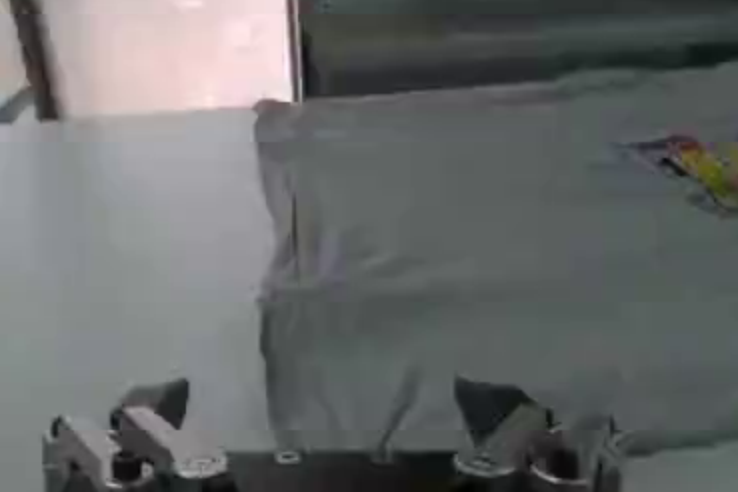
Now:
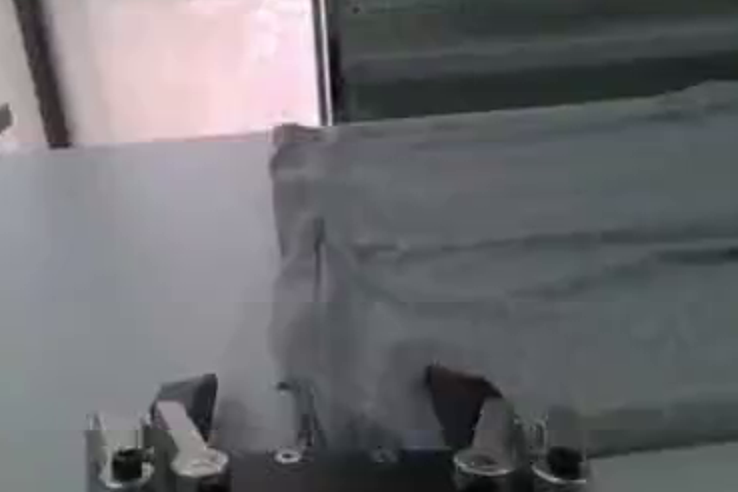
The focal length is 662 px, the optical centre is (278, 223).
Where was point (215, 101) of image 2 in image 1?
[195, 86]
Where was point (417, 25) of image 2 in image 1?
[379, 19]
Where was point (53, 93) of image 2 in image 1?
[43, 77]
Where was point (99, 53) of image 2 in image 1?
[87, 40]
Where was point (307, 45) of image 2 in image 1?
[281, 35]
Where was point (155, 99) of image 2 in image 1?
[139, 84]
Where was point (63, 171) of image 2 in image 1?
[91, 134]
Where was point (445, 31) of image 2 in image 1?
[404, 25]
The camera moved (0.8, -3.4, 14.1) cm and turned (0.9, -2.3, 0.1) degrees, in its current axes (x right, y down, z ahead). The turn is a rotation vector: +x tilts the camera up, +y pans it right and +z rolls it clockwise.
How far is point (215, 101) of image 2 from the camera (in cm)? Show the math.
Match in image 1: (195, 86)
Lens distortion: small
Corrected for the turn = (195, 86) rotated by (-0.9, 2.3, -0.1) degrees = (222, 97)
Disparity in x = 222 - 215 = 7 px, too small to triangulate
Depth by eye ≈ 166.8 cm
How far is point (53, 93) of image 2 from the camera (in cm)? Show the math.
Match in image 1: (43, 77)
Lens distortion: small
Corrected for the turn = (43, 77) rotated by (-0.9, 2.3, -0.1) degrees = (73, 90)
Disparity in x = 73 - 53 = 20 px
Pixels from centre = 73 - 278 = -205 px
Depth = (focal length * move right - pixels from centre * move ahead) / disparity = (662 * 0.8 - (-205) * 14.1) / 20 = (529.6 - (-2890.5)) / 20 = 3420.1 / 20 = 171.0 cm
